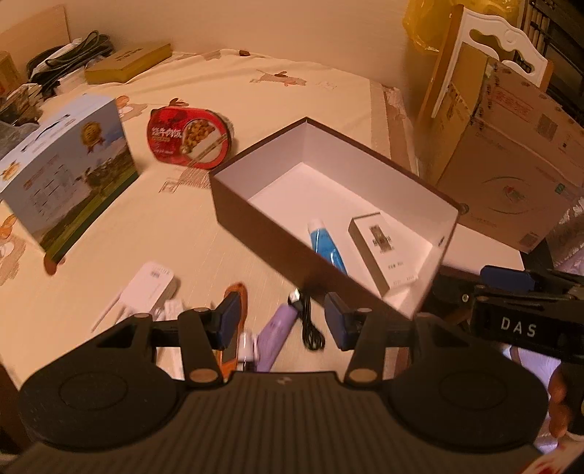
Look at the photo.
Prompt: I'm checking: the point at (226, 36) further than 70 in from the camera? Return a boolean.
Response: False

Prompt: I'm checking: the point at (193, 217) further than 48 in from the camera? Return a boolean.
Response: False

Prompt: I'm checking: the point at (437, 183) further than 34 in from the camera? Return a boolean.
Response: False

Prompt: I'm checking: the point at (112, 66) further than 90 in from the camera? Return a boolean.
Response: False

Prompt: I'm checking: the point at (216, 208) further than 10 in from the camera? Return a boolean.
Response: True

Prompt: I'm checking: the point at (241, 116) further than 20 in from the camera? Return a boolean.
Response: True

